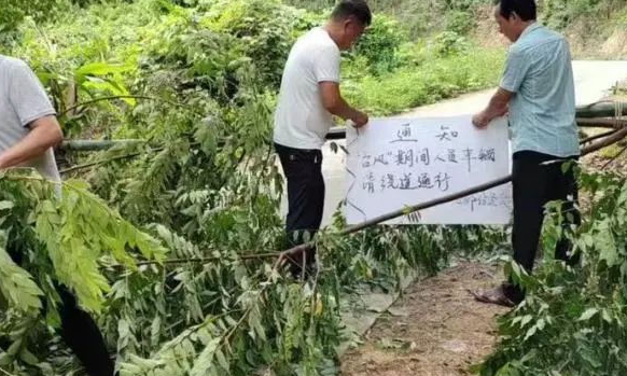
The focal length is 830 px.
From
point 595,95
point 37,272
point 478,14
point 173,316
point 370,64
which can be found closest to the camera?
point 37,272

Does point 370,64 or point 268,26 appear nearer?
point 268,26

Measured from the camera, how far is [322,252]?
3.72 m

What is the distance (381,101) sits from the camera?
1374cm

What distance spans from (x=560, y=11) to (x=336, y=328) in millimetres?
18478

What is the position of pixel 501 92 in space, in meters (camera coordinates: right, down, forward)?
(0.87, -0.44, 3.92)

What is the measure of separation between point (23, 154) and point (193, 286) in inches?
36.7

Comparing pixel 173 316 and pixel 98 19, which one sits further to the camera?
pixel 98 19

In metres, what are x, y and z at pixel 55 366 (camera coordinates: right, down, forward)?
(-1.09, 0.75, 3.40)

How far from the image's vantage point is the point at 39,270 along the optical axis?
270cm

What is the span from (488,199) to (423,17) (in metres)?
21.4

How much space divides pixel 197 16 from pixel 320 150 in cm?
1042

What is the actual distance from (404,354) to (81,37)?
1576 centimetres

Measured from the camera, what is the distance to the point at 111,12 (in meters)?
21.8

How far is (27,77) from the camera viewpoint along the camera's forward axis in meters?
2.95

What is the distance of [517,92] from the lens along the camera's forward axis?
393 centimetres

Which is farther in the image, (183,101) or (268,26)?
(268,26)

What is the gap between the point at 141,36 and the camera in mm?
15092

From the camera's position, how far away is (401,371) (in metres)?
3.50

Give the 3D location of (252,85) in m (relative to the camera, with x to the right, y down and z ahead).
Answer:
(-0.31, -0.51, 4.20)

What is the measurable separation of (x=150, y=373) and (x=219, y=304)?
0.89m

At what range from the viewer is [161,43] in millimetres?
12126

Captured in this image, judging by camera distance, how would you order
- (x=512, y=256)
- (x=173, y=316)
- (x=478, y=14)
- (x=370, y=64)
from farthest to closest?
(x=478, y=14)
(x=370, y=64)
(x=512, y=256)
(x=173, y=316)
